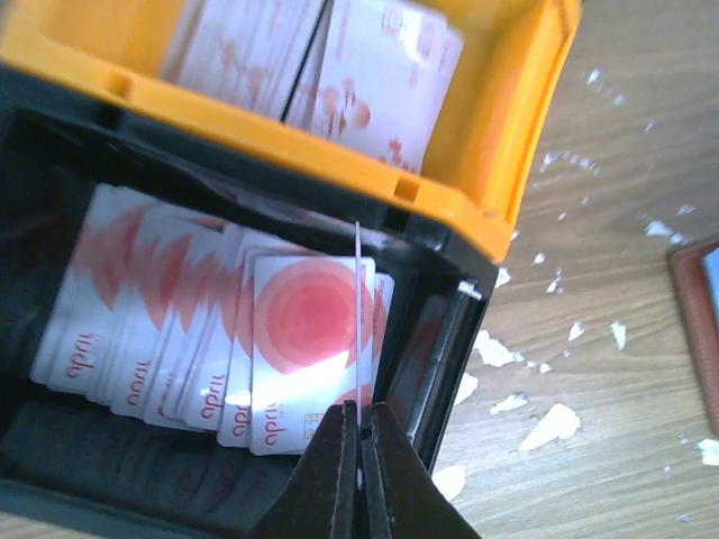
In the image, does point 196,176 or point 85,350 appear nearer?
point 196,176

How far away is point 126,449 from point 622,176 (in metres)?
0.261

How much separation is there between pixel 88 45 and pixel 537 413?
254mm

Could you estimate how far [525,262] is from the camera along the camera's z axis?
0.222m

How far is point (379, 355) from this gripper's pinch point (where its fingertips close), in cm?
10.9

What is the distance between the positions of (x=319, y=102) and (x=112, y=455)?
161 millimetres

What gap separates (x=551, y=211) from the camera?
223 millimetres

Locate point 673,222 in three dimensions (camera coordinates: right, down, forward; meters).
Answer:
(0.167, -0.027, 0.231)

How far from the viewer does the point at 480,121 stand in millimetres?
190

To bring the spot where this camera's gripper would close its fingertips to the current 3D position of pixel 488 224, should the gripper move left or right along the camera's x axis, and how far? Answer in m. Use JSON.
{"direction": "right", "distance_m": 0.047}

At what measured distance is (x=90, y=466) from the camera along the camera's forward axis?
0.147 m

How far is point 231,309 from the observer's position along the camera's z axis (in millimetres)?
186

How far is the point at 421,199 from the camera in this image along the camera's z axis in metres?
0.135

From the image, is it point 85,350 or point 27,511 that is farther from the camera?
point 85,350

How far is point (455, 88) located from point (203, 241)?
0.440 feet

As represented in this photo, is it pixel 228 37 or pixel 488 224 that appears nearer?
pixel 488 224

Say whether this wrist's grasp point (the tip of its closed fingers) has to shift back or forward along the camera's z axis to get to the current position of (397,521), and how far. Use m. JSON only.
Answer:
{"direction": "back", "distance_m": 0.042}

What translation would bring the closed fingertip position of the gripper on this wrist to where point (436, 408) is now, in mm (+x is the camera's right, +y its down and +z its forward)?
(30, 19, 78)

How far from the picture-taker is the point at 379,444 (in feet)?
0.241

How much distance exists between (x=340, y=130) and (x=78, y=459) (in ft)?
0.525

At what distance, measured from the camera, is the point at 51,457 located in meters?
0.145

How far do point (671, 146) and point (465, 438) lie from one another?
0.187 metres

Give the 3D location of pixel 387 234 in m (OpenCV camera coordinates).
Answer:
(0.009, -0.013, 0.141)

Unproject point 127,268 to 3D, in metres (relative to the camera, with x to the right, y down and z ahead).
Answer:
(-0.095, -0.002, 0.182)

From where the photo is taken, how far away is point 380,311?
0.204 m
